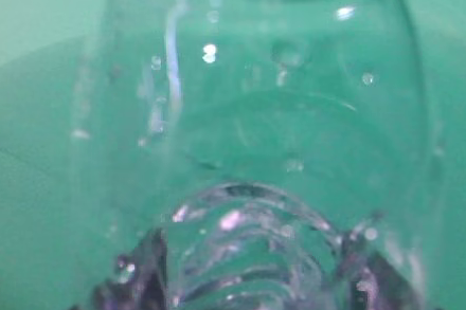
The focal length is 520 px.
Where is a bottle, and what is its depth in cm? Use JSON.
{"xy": [216, 41], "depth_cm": 32.6}
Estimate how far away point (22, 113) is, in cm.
25.4
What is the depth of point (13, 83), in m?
0.27
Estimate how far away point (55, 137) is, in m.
0.24
